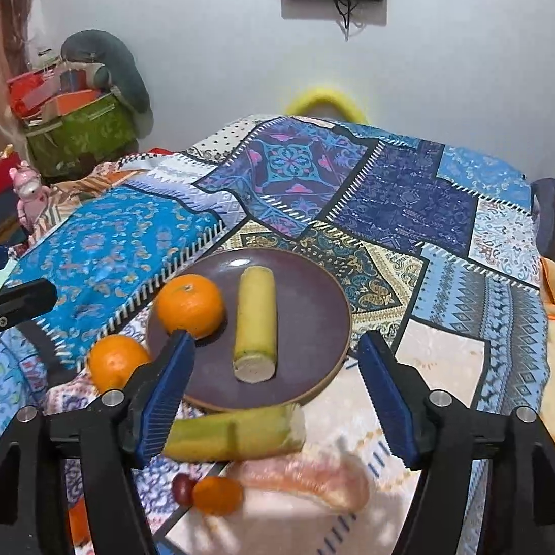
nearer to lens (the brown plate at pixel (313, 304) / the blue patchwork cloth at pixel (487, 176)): The brown plate
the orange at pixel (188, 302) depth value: 264 mm
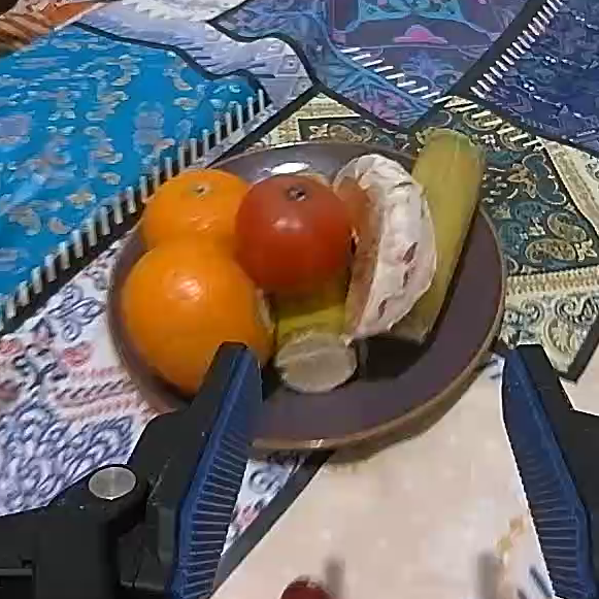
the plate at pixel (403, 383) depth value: 263 mm
